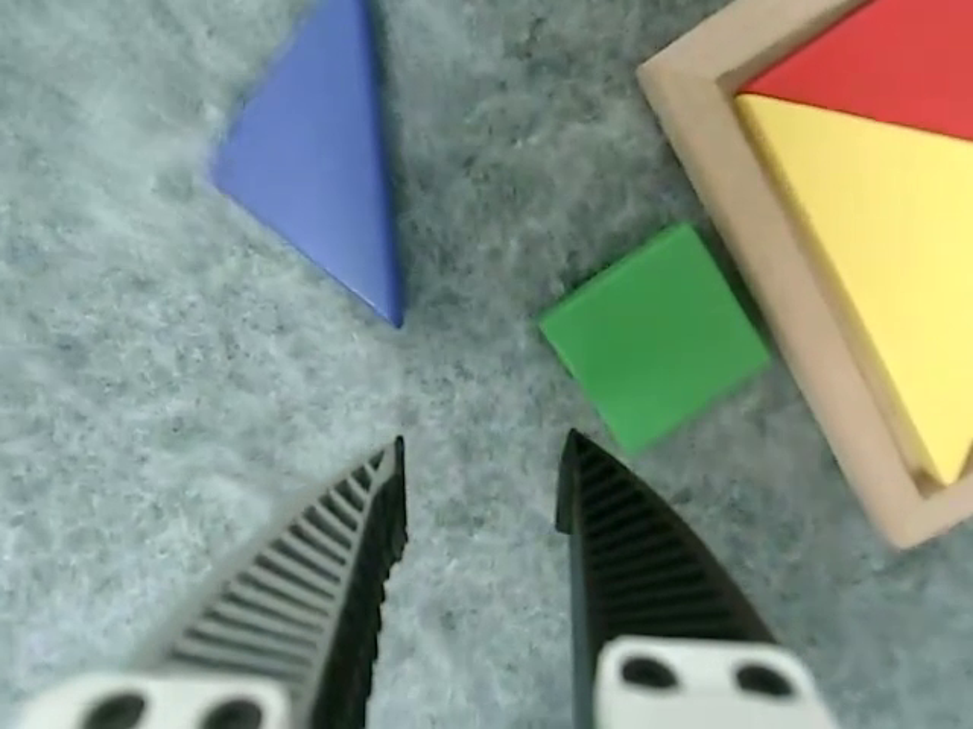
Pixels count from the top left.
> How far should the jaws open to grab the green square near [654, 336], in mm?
Something like 41 mm.
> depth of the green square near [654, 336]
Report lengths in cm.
Close to 14.0 cm.
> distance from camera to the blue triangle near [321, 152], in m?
Its depth is about 0.130 m.
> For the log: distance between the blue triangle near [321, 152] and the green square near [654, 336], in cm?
My estimate is 7.5 cm.
